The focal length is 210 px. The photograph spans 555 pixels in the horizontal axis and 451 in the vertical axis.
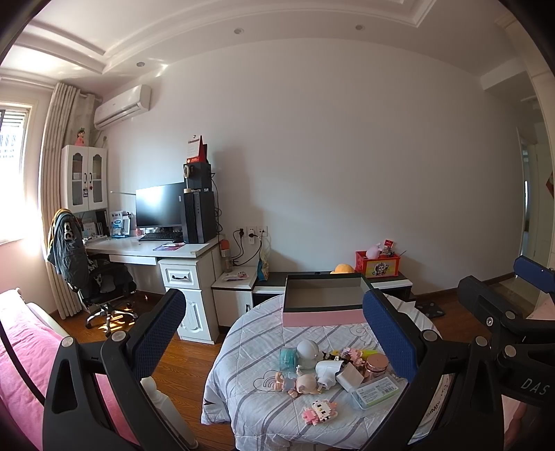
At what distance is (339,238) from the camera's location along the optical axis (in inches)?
67.11

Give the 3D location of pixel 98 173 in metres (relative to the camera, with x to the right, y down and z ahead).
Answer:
(-1.977, -0.616, 1.767)

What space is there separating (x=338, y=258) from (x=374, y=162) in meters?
0.873

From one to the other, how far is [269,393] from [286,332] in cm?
21.4

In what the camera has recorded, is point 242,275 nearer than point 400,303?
No

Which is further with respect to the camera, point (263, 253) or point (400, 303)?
point (263, 253)

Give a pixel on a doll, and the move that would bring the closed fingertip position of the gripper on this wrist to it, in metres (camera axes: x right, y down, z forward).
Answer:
(304,382), offset (0.057, 0.240, 0.177)

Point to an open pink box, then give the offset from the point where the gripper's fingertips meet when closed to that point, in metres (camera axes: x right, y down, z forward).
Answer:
[323, 317], offset (0.136, 0.206, 0.396)

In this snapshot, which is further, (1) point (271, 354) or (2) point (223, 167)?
(2) point (223, 167)

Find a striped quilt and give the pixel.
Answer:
[257, 413]

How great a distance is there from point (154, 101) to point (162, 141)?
20.69 inches

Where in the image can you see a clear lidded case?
(376,391)

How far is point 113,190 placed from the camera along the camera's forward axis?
6.235 ft

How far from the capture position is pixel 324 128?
159.5 centimetres

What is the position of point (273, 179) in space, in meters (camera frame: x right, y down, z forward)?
(0.010, -0.393, 1.696)

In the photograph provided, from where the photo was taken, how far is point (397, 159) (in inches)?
61.21

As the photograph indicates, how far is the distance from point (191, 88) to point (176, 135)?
511 mm

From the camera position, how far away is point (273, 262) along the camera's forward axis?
5.888 feet

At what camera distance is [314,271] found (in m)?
1.756

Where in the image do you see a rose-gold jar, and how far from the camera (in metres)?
[376,363], 0.305 metres

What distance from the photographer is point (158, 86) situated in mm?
1671

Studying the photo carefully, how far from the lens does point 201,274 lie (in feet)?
4.391
